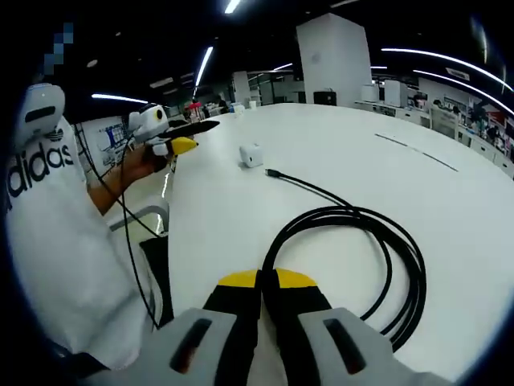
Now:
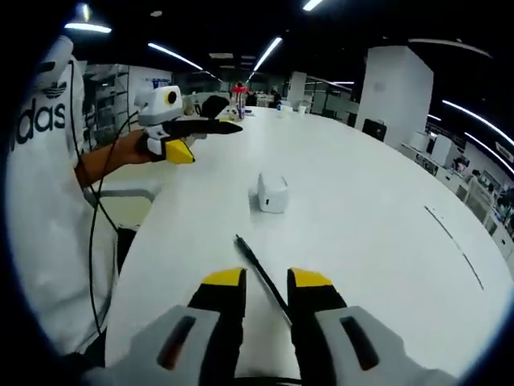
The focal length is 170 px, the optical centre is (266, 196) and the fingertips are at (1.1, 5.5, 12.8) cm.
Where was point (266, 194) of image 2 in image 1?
[248, 154]
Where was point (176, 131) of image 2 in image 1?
[172, 135]
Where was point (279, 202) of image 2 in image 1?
[258, 156]
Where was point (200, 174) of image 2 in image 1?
[196, 169]
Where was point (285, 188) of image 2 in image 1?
[258, 147]
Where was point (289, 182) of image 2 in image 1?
[260, 144]
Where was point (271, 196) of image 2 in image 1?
[252, 154]
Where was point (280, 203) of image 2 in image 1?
[259, 157]
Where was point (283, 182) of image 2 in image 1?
[255, 145]
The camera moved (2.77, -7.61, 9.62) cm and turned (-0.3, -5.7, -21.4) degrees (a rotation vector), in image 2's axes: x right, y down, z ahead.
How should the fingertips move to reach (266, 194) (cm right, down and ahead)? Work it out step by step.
In image 1: (248, 154)
Lens distortion: small
Corrected for the turn = (248, 154) rotated by (0.3, 5.7, 21.4) degrees = (281, 153)
Disparity in y = 153 − 194 = -41 px
Pixels from centre = 153 − 196 = -43 px
Depth = (focal length × move down − pixels from centre × move ahead) / disparity = (170 × (-7.61) − (-43) × 9.62) / (-41) = (-1293.7 − (-413.66)) / (-41) = -880.04 / (-41) = 21.5 cm
Right of the camera = (x − centre x) × depth / focal length = (266 − 266) × 21.5 / 170 = 0.0 cm
Down from the camera = (y − centre y) × depth / focal length = (194 − 196) × 21.5 / 170 = -0.3 cm
From the fingertips = (right, down, depth) − fingertips = (0.0, -0.3, 21.5) − (1.1, 5.5, 12.8) = (-1.1, -5.8, 8.7) cm
Would closing now pinch that exact spot? no
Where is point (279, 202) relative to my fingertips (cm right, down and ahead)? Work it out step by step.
In image 1: (258, 156)
Lens distortion: small
Corrected for the turn = (258, 156) rotated by (0.3, 5.7, 21.4) degrees = (290, 158)
Disparity in y = 158 − 202 = -44 px
Pixels from centre = 158 − 196 = -38 px
Depth = (focal length × move down − pixels from centre × move ahead) / disparity = (170 × (-7.61) − (-38) × 9.62) / (-44) = (-1293.7 − (-365.56)) / (-44) = -928.14 / (-44) = 21.1 cm
Right of the camera = (x − centre x) × depth / focal length = (279 − 266) × 21.1 / 170 = 1.6 cm
Down from the camera = (y − centre y) × depth / focal length = (202 − 196) × 21.1 / 170 = 0.7 cm
From the fingertips = (right, down, depth) − fingertips = (1.6, 0.7, 21.1) − (1.1, 5.5, 12.8) = (0.5, -4.8, 8.3) cm
Would closing now pinch that exact spot? no
